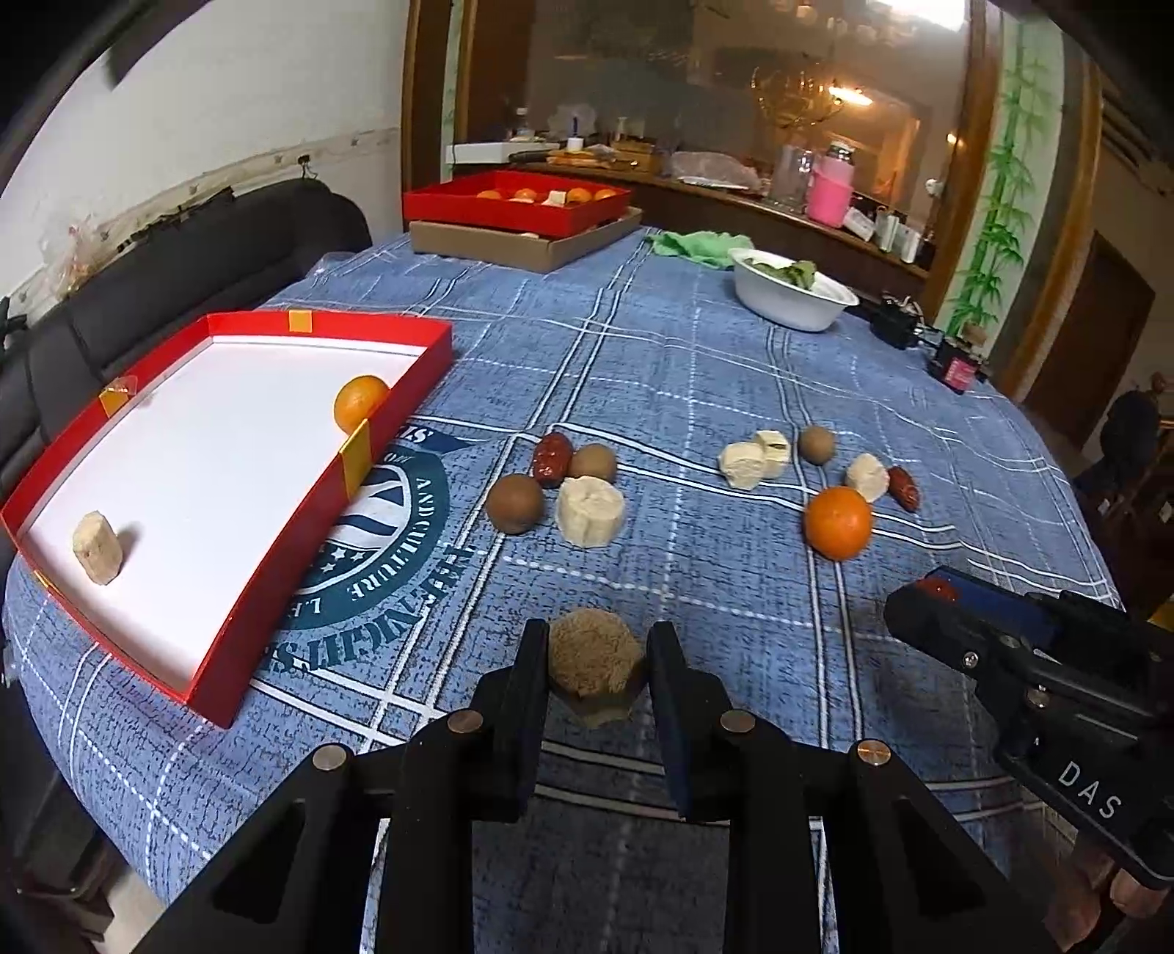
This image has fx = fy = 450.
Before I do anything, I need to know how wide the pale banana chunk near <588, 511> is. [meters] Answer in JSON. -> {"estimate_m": 0.028}
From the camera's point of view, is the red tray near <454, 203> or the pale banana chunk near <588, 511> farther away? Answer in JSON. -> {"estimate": "red tray"}
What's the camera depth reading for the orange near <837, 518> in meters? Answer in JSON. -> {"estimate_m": 0.183}
